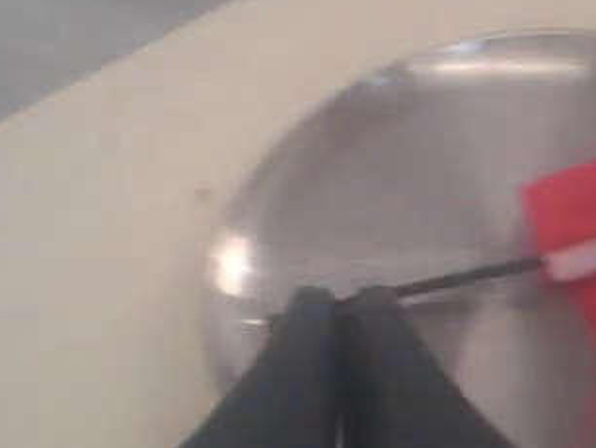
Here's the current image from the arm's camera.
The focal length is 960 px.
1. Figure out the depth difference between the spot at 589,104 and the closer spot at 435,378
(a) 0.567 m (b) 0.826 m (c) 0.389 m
c
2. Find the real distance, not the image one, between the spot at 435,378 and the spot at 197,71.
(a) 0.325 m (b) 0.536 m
b
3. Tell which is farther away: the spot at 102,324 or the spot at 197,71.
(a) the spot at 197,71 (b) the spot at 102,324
a
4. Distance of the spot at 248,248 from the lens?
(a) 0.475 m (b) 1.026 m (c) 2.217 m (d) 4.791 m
a
